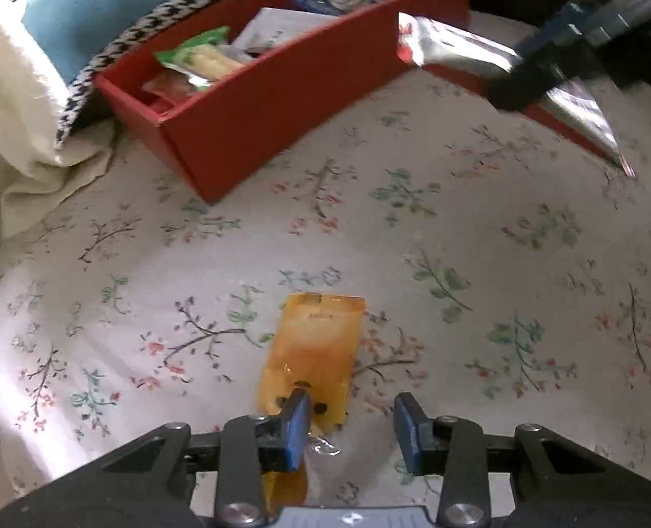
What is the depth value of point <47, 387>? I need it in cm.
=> Its depth is about 18.7 centimetres.
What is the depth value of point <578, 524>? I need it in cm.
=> Its depth is about 4.1 centimetres.
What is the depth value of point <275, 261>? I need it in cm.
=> Its depth is about 20.4 centimetres.
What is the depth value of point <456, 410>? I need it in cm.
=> Its depth is about 15.4 centimetres.
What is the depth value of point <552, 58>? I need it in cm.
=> Its depth is about 10.3 centimetres.
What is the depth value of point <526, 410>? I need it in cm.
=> Its depth is about 14.8 centimetres.
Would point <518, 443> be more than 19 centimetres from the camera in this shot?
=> No
